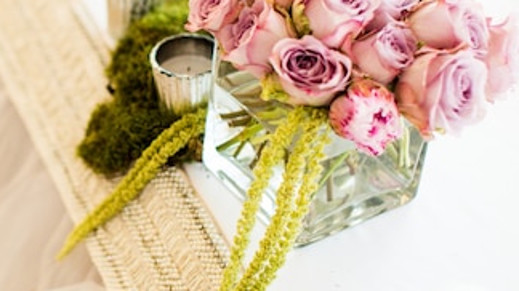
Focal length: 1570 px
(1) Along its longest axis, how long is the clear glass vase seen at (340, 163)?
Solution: It's about 156 millimeters long.
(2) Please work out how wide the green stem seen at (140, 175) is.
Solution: 17 millimeters
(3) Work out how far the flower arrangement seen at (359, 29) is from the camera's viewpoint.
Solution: 999 millimeters from the camera.
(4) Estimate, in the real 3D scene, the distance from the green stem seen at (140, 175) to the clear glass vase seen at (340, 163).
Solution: About 165 millimeters.
